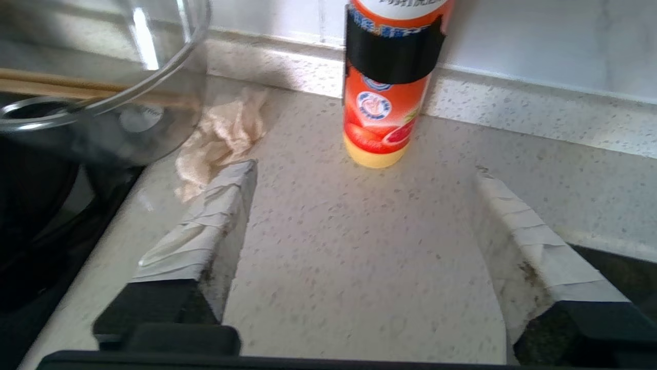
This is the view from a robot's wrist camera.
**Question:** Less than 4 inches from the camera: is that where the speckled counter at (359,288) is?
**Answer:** No.

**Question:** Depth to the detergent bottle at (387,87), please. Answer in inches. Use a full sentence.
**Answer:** The camera sees the detergent bottle at (387,87) at a depth of 8 inches.

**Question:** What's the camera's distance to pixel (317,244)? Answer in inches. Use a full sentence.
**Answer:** In this image, the depth of pixel (317,244) is roughly 9 inches.

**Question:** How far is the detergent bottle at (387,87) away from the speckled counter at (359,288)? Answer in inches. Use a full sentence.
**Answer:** The distance separating the detergent bottle at (387,87) and the speckled counter at (359,288) is roughly 5 inches.

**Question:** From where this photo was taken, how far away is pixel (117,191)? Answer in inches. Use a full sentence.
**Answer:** In this image, the depth of pixel (117,191) is roughly 10 inches.

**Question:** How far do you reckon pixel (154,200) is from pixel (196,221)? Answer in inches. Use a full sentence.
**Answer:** Pixel (196,221) lies at a distance from pixel (154,200) of about 7 inches.

